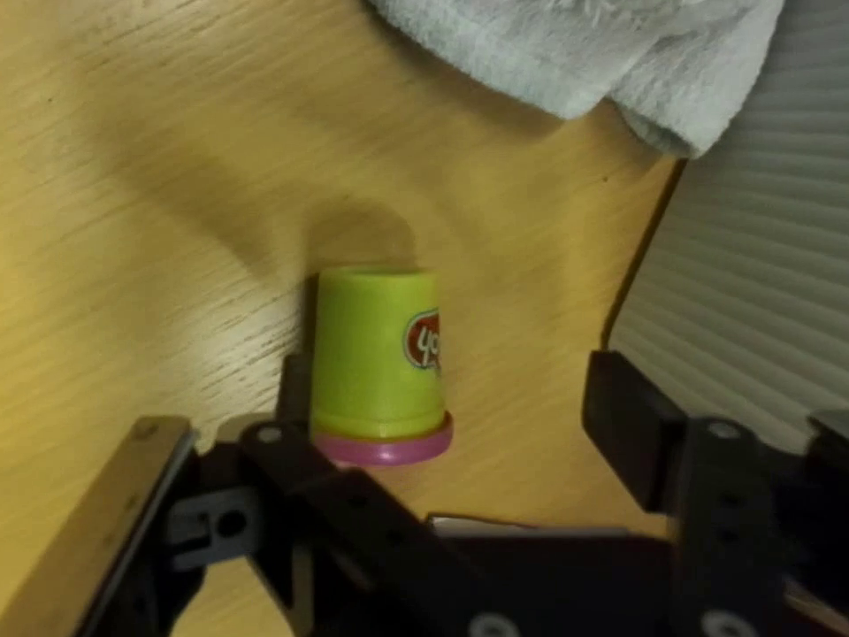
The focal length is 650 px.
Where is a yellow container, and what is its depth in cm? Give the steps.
Position in the image: (377, 355)
Edge pixels: (381, 267), (381, 466)
Apparent size = 466 - 267 = 199 px
Real size ~ 5.7 cm
Depth = focal length * real size / apparent size = 650 * 5.7 / 199 = 18.6 cm
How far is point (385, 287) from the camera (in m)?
0.181
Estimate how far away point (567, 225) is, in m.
0.233
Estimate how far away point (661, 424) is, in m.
0.124
